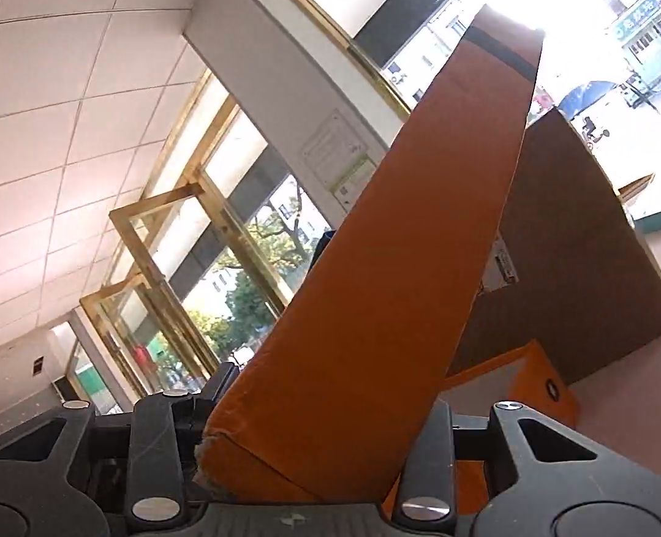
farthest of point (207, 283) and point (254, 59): point (207, 283)
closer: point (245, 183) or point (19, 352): point (245, 183)
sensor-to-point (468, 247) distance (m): 0.09
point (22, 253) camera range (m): 3.04
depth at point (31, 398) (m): 5.26
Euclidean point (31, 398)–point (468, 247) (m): 6.91
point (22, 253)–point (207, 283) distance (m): 1.62
